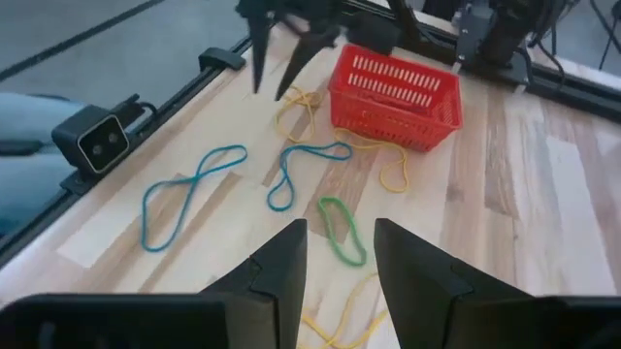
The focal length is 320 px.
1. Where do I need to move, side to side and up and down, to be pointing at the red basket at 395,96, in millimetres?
right 105, then up 6
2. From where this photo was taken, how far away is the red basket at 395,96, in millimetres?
443
